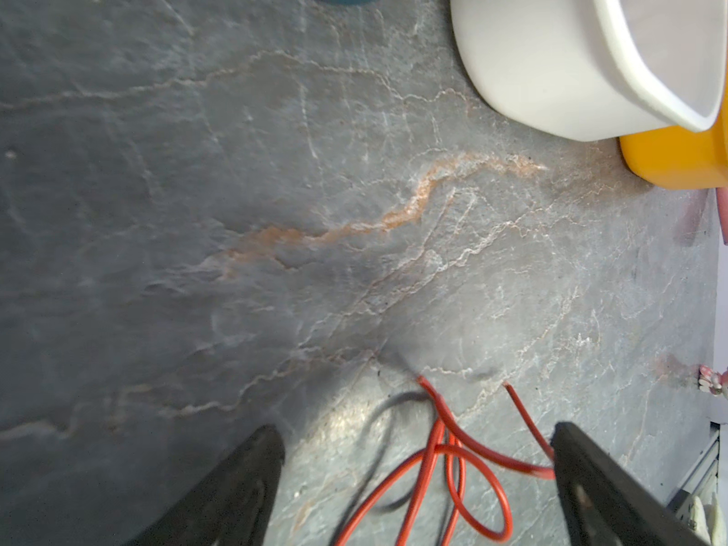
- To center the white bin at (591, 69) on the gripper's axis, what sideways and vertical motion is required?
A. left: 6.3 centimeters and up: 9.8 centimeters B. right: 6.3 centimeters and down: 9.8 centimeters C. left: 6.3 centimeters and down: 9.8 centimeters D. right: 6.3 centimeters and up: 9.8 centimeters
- D. right: 6.3 centimeters and up: 9.8 centimeters
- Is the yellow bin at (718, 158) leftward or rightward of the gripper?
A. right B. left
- A. right
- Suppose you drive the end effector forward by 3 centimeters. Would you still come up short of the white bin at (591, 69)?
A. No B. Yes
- B. Yes
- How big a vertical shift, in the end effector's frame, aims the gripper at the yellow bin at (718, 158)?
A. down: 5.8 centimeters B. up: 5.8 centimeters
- B. up: 5.8 centimeters
